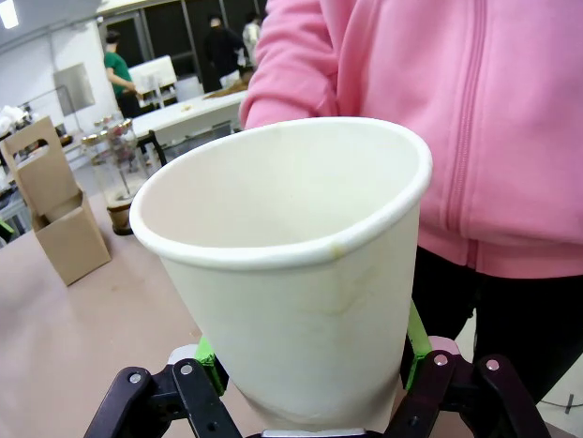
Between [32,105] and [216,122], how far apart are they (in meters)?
5.085

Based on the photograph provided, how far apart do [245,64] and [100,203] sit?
4.076m

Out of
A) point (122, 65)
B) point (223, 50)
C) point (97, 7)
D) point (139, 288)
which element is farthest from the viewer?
point (97, 7)

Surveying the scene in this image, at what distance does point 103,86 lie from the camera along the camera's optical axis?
508.8cm

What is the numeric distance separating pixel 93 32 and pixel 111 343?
20.971 feet

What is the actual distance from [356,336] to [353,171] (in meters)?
0.060

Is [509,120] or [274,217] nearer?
[274,217]

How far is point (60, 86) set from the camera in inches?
178.88

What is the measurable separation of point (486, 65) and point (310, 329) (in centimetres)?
21.2

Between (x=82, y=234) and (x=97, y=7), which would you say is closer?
(x=82, y=234)

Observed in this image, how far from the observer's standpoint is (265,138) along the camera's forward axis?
0.401 ft

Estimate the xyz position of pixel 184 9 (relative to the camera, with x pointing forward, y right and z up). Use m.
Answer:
(5.251, -1.976, 3.855)

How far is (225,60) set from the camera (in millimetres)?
3900

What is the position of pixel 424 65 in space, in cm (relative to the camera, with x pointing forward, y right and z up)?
(22.8, 10.0, 11.7)

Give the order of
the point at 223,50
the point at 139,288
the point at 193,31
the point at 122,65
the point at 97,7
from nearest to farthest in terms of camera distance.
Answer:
the point at 139,288 < the point at 122,65 < the point at 223,50 < the point at 97,7 < the point at 193,31

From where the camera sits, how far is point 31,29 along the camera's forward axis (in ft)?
12.128

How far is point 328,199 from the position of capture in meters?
0.126

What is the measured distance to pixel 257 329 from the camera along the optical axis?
0.230 ft

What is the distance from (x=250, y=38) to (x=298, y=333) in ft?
17.244

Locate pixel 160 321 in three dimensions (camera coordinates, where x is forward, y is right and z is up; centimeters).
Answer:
(31.7, -13.2, -10.2)

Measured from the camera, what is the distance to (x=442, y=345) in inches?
4.13

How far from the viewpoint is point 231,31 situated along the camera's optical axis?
12.357 feet

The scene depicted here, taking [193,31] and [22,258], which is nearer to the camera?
[22,258]
